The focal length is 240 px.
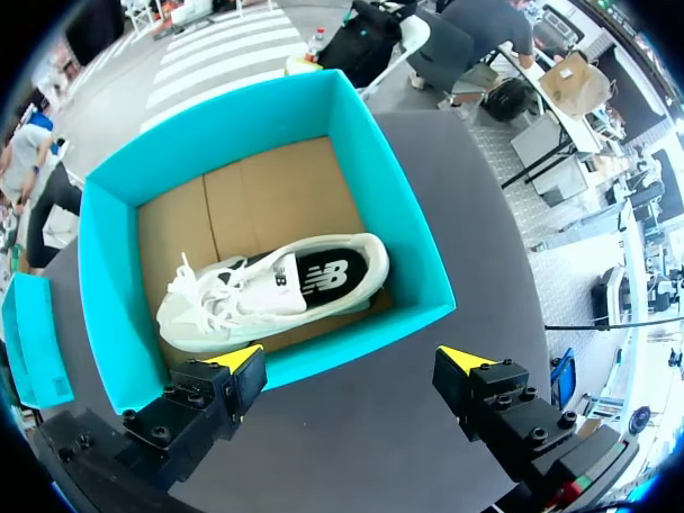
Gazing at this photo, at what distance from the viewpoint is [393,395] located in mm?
293

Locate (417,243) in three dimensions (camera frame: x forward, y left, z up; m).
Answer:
(0.208, -0.069, 0.012)

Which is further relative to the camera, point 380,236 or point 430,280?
point 380,236

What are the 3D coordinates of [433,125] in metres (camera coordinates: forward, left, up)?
(0.406, -0.184, 0.271)

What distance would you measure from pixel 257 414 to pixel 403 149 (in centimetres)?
48.6

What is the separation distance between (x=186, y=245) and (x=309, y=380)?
25.9cm

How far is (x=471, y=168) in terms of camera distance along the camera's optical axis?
1.300 feet

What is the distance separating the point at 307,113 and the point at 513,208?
1.652 metres

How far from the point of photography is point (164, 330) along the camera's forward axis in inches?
8.45

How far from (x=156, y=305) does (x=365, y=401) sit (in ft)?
1.106

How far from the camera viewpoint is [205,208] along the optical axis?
305 mm

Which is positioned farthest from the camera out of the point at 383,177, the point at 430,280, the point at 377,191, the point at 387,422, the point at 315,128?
the point at 315,128

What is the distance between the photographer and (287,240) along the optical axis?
0.314 metres

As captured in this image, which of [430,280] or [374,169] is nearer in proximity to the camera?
[430,280]

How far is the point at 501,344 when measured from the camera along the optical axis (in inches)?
12.91

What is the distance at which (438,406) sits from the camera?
11.64 inches

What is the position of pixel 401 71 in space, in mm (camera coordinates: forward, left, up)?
(1490, -472, 1556)

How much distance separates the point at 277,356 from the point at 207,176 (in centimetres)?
28.4

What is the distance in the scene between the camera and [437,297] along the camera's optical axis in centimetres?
20.3

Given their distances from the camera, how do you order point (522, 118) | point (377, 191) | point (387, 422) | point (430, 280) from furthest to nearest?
point (522, 118) → point (387, 422) → point (377, 191) → point (430, 280)

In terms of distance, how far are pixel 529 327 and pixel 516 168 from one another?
1.739 metres

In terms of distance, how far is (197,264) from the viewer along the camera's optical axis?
0.290 meters

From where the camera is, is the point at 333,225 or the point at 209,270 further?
the point at 333,225
